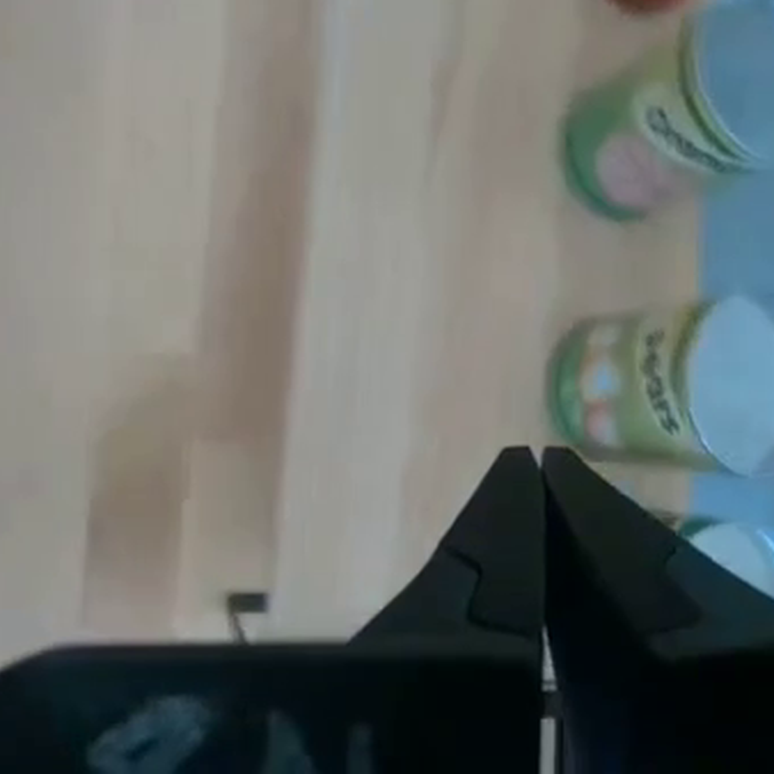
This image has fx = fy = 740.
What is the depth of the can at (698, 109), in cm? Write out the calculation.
Actual size ≈ 5.9 cm
Endpoints: (653, 49), (747, 173)
Size in pixels = sqrt((747 - 653)^2 + (173 - 49)^2) = 156 px
Distance = focal length * actual size / size in pixels = 740 * 5.9 / 156 = 28.0 cm
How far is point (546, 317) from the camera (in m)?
0.34
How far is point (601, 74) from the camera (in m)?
0.36
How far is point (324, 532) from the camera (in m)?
0.30
